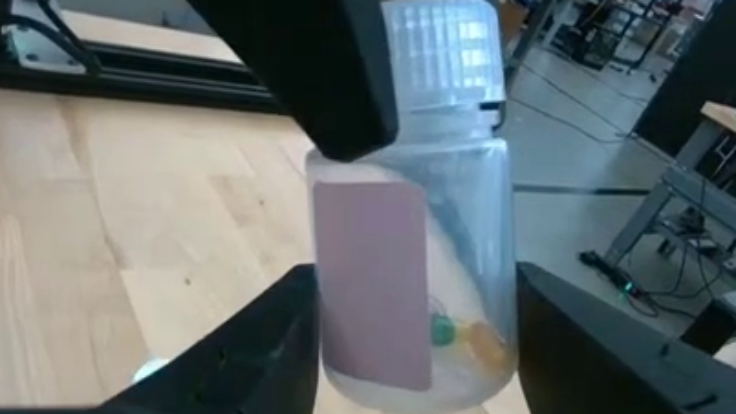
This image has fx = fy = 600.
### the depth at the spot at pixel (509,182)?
9.8 centimetres

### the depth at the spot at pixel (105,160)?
42.5 centimetres

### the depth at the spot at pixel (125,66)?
52.9 centimetres

